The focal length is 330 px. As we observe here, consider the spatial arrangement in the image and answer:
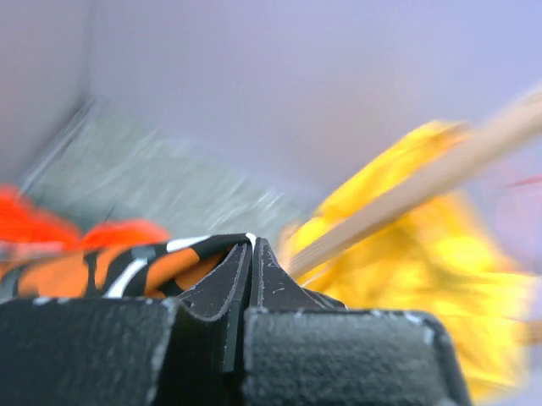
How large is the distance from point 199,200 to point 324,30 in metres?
0.451

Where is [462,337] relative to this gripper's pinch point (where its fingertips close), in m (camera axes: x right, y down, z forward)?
(0.227, 0.134, 0.227)

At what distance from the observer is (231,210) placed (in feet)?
2.670

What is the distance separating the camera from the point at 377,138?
26.04 inches

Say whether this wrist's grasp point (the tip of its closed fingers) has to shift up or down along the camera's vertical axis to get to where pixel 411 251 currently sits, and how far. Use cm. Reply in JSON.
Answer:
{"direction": "down", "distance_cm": 4.6}

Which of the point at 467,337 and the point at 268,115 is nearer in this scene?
the point at 467,337

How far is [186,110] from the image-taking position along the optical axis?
2.254 ft

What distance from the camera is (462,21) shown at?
0.479 meters

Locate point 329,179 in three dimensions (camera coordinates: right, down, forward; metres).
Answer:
(0.140, -0.059, 0.774)

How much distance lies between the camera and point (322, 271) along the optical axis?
59.9cm

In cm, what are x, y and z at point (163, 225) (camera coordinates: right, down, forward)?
(-22.7, 4.3, 70.3)

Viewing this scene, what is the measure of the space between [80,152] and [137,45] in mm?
262

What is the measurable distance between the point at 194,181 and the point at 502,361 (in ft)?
2.193

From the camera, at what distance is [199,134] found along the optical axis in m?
0.729

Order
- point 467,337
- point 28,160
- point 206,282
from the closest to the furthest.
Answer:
point 206,282, point 467,337, point 28,160

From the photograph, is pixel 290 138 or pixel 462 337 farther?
pixel 290 138

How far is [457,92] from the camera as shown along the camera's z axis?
56.1cm

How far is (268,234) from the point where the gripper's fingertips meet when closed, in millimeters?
683

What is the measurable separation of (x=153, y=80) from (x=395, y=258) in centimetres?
54.5

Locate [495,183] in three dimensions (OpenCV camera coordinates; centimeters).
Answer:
(48.5, -4.6, 70.4)

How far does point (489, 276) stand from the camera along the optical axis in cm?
37.5

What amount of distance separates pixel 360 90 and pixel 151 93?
1.346 feet

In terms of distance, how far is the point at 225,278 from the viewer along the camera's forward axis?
94 mm

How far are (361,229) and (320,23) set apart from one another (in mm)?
330

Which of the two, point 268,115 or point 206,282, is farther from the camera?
point 268,115

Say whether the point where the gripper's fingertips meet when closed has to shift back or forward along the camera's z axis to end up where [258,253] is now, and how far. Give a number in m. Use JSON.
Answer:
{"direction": "back", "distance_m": 0.030}

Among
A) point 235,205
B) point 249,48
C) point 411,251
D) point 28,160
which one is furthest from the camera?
point 235,205
